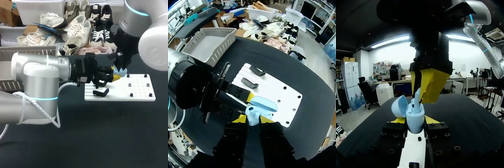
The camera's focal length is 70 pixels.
Q: distance from camera to the small pale earbud @ (417, 96)? In meters, please.
A: Roughly 0.08 meters.
Q: distance from camera to the pale blue case @ (415, 116)? In meters, please.
A: Roughly 0.08 meters.
Q: distance from camera to the spot at pixel (399, 58)? In meters, please.
A: Roughly 3.06 meters.
